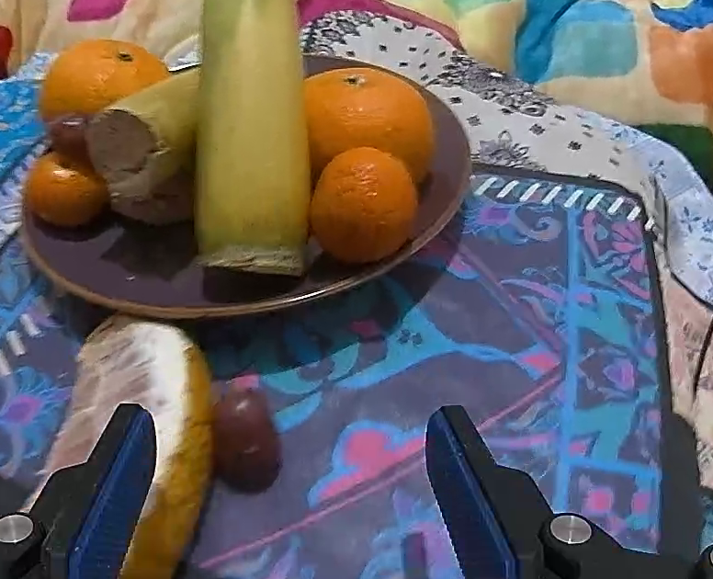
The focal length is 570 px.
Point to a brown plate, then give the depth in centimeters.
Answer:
(139, 297), 17.9 centimeters

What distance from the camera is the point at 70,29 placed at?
0.529 m

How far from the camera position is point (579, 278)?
0.205 m

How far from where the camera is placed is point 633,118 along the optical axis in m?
0.421

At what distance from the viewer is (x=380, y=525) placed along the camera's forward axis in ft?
0.482

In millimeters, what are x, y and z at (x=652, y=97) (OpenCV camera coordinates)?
(255, -158, 416)

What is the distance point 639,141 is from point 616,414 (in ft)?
1.096

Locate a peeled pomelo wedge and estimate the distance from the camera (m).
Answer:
[166, 389], 0.149 m

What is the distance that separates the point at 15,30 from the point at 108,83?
1.843 feet

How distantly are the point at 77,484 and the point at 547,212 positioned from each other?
0.674 feet

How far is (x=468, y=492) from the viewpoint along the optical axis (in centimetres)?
9.1

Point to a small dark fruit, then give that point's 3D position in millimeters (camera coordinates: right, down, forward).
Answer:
(246,425), at (-29, 37, 150)

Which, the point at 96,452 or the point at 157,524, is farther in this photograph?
the point at 157,524

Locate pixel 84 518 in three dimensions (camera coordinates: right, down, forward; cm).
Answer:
(-4.0, 3.5, 7.3)

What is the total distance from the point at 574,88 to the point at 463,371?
357mm

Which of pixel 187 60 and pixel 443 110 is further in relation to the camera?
pixel 187 60

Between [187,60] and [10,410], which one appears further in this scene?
[187,60]

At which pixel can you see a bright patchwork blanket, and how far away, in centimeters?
(672,21), 46.9 centimeters

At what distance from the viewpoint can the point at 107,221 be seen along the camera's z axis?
0.729ft

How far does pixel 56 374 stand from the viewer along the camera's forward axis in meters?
0.176

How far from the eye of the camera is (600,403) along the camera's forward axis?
16.9 cm
